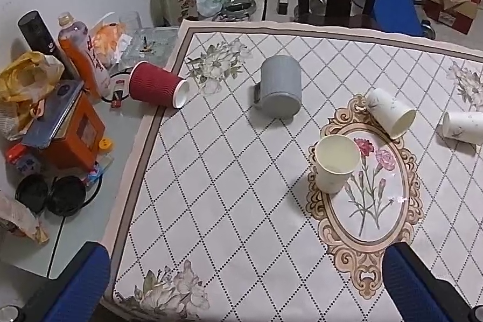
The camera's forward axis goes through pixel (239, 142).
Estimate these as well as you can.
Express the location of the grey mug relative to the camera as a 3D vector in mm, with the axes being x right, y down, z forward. (66, -107, 604)
